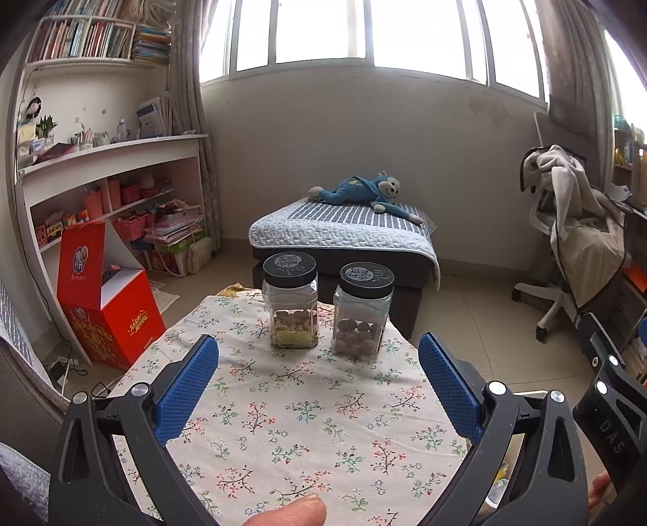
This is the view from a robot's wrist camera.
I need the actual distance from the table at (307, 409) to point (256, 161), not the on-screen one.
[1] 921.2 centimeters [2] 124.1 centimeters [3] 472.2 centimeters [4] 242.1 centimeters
[2]
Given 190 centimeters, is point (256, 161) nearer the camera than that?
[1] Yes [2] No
[1]
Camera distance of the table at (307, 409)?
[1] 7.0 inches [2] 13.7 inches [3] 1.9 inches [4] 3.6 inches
[2]
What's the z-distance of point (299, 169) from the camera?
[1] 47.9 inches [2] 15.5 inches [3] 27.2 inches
[1]
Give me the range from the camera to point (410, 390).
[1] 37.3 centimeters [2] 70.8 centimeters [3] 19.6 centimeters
[1]
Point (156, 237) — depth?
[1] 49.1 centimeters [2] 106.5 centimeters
[2]
